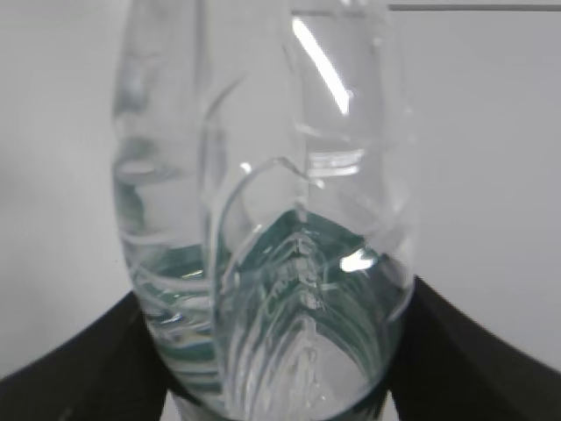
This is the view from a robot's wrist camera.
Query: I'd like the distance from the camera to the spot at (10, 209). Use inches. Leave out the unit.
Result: 8.7
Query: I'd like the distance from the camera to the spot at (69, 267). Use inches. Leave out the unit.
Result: 10.5
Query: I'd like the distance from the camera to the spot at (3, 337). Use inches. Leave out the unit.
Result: 8.8
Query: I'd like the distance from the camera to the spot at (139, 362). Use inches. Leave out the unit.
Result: 3.4
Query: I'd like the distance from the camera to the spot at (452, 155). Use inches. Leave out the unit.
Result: 14.2
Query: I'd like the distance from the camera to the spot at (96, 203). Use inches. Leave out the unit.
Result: 11.3
